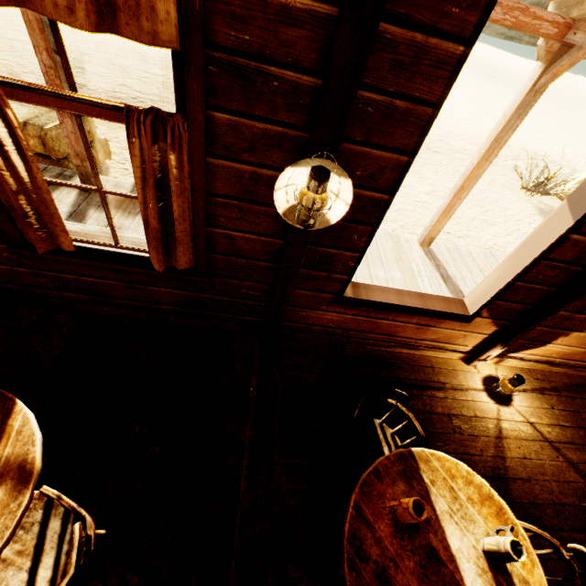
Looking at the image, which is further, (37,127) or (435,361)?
(37,127)

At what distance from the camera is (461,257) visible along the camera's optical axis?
15.7 ft

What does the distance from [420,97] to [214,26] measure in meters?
1.01

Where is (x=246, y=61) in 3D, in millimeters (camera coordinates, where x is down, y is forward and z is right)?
(-1079, 1367, -216)

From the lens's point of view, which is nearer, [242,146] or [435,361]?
[242,146]

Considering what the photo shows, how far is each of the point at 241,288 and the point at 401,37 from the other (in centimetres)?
192

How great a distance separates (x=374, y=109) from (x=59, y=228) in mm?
2214

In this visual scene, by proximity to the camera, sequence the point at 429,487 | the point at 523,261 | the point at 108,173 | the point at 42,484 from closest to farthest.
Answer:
the point at 429,487, the point at 42,484, the point at 523,261, the point at 108,173

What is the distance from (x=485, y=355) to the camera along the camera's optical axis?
318 centimetres

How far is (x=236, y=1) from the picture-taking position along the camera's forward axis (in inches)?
47.9

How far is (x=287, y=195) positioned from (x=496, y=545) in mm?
2129

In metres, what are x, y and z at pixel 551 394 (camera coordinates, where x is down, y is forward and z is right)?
(1.15, 3.34, 2.95)

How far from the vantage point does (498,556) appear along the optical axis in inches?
56.9

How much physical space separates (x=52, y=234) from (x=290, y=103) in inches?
76.7

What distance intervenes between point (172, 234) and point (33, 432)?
137 centimetres

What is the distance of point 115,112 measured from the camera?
159 cm

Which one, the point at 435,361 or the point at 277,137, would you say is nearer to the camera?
the point at 277,137

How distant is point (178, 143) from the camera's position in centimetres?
163

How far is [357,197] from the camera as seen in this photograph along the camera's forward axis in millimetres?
1882

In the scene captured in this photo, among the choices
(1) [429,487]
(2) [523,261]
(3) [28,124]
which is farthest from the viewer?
(3) [28,124]

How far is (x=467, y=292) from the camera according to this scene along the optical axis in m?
4.23

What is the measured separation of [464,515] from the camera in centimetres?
163

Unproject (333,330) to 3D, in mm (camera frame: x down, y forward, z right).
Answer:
(382, 3021, 420)
